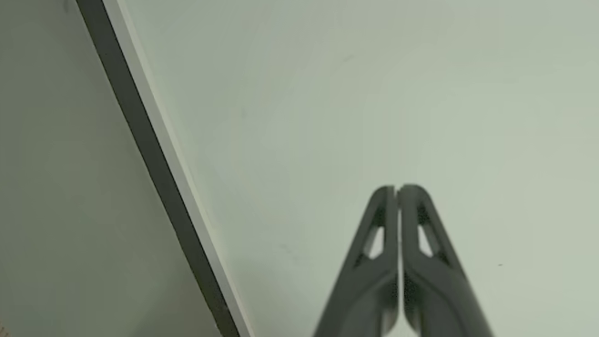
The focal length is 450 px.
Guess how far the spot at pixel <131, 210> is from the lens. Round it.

31 inches

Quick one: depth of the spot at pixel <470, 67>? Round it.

23 inches

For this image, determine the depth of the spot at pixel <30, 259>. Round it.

24 inches

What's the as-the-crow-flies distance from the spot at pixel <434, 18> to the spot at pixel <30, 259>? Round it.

23 inches

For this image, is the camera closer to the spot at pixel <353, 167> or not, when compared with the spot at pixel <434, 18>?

no

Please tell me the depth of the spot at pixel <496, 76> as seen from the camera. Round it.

23 inches

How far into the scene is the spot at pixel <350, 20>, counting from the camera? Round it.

24 inches

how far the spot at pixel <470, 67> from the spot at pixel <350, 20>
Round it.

7 inches

